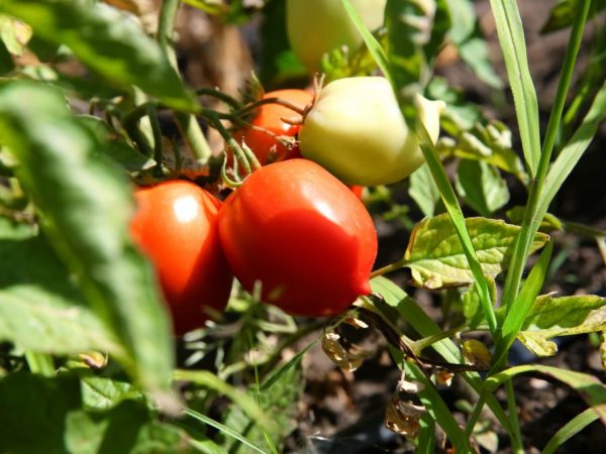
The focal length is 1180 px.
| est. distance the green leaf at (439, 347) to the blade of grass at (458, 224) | 6.4 cm |
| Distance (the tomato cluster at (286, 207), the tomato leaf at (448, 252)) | 7.7 cm |
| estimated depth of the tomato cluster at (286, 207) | 43.5 cm |
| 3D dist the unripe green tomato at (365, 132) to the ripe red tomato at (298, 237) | 5.4 cm |
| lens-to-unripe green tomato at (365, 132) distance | 45.7 cm |
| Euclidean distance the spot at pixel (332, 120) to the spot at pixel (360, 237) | 5.0 cm |
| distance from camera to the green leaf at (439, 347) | 48.1 cm |
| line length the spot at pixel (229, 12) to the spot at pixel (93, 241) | 34.3 cm |
